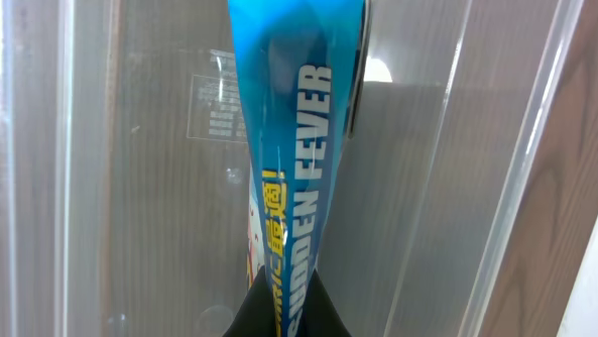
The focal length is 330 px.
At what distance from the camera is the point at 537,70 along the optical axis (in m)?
0.246

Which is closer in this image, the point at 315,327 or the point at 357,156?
the point at 315,327

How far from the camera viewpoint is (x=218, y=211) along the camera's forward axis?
0.558 feet

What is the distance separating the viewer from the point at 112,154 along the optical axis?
0.468ft

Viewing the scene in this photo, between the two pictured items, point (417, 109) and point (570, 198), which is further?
point (570, 198)

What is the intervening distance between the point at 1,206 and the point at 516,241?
1.169 feet

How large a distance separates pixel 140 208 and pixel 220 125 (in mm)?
55

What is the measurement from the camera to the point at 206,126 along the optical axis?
0.514 ft

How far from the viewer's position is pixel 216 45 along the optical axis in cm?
15.0

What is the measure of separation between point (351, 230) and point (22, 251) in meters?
0.170

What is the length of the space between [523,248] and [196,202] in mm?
293

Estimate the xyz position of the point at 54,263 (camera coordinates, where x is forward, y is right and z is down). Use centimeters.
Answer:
(14.4, -11.1, 4.3)

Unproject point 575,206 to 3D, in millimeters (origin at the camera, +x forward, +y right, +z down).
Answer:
(316, 261, 36)

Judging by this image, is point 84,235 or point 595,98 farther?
point 595,98

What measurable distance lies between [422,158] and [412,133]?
0.066ft

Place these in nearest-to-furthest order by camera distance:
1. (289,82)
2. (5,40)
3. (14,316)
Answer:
(289,82), (5,40), (14,316)

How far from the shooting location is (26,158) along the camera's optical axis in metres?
0.130

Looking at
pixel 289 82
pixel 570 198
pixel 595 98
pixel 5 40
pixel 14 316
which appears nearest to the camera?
pixel 289 82

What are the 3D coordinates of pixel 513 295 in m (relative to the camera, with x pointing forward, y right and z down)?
(0.312, 0.202, 0.119)

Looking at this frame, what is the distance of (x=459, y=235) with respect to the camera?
0.841 ft

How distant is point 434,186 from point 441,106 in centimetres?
5.5

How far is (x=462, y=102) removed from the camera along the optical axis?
0.222m

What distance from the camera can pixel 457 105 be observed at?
0.220 metres
